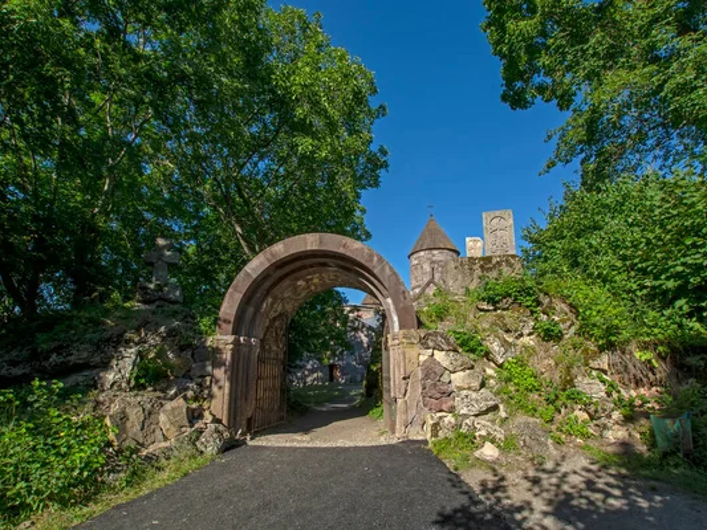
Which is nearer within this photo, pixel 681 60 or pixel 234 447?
pixel 234 447

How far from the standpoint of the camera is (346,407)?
43.8 ft

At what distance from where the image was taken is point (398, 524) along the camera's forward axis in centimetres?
332

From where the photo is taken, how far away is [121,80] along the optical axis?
304 inches

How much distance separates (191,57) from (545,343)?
10.3 meters

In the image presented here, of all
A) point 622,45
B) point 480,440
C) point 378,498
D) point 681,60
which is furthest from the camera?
point 622,45

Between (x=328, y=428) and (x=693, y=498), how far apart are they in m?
6.68

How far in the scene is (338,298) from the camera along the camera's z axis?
1526 cm

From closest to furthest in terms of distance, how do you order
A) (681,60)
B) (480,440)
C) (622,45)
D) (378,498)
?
(378,498) → (480,440) → (681,60) → (622,45)

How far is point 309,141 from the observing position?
10492 millimetres

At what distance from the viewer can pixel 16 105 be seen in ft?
21.0

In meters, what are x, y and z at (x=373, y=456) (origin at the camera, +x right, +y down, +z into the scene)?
(0.32, 2.98, 5.45)

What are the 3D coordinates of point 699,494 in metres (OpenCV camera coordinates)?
(3.62, 2.40, 3.52)

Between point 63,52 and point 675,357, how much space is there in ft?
36.5

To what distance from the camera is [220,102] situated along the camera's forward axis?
9.60m

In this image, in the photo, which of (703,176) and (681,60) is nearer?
(703,176)

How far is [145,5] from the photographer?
7.64 meters

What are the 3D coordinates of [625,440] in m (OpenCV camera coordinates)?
(3.84, 2.48, 4.79)

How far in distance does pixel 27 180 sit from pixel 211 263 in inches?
215

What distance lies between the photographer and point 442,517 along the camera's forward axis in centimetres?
339

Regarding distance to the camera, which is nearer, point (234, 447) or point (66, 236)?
point (234, 447)

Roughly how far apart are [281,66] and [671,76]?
10761mm

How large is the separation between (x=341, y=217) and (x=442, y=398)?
8101mm
